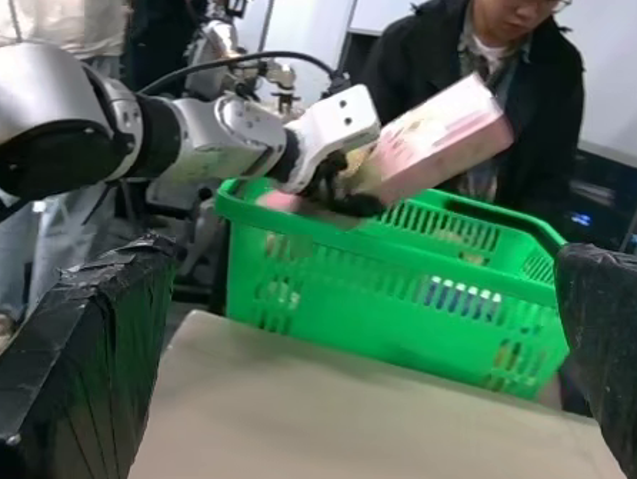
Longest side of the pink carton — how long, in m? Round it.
Approximately 0.15 m.
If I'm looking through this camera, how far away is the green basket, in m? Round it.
It's roughly 0.54 m from the lens.
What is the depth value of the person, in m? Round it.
I'd estimate 0.92 m.
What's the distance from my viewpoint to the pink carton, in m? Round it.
It's about 0.48 m away.
